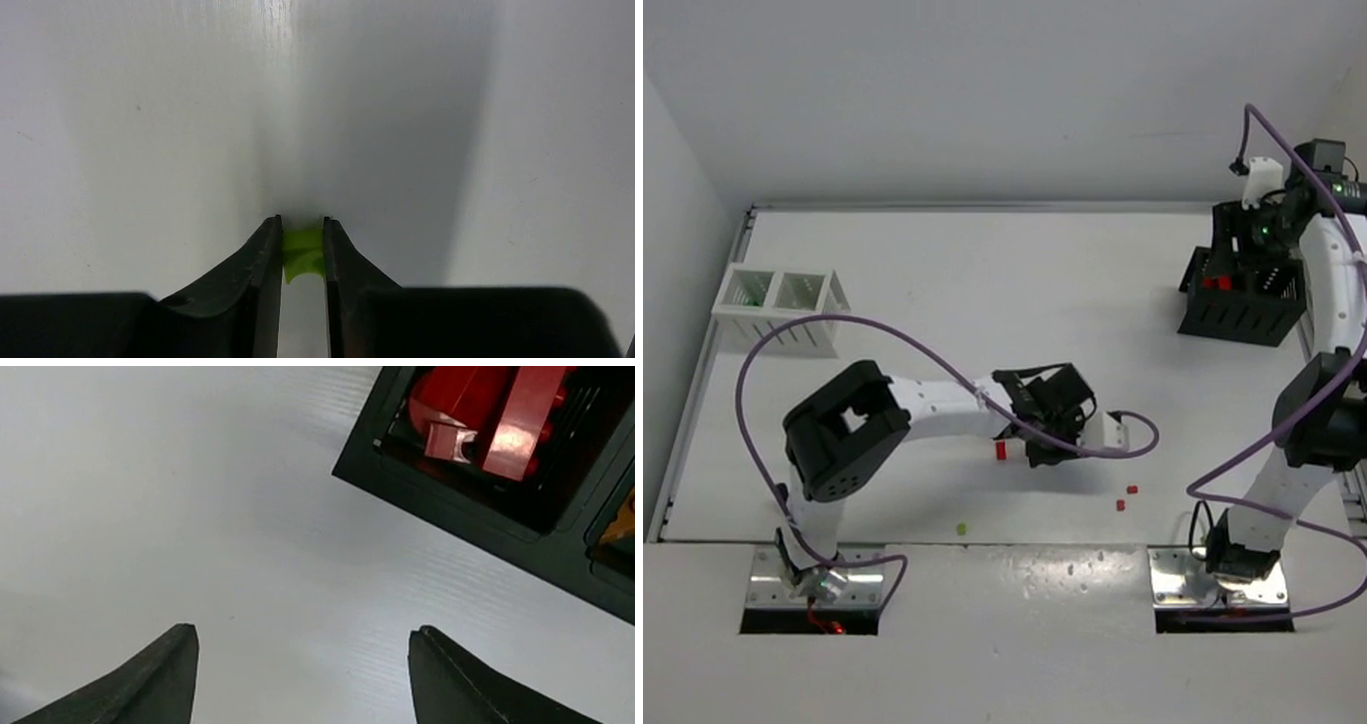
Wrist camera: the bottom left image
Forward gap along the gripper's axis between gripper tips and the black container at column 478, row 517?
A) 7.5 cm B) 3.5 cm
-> A) 7.5 cm
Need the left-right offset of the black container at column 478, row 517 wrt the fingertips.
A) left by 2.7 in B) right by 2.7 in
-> B) right by 2.7 in
